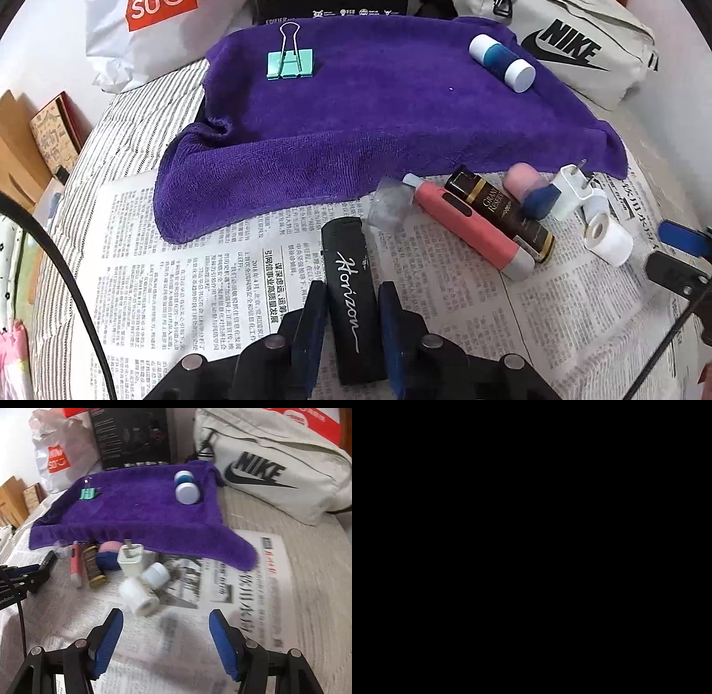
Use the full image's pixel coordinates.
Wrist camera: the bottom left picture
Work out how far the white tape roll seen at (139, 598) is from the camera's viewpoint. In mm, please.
138 millimeters
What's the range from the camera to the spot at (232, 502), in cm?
28.2 centimeters
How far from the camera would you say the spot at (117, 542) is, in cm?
20.0 centimeters
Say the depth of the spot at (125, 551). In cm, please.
17.6 centimeters
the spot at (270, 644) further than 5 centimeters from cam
yes
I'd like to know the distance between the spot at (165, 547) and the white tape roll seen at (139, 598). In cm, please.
8.0 centimeters
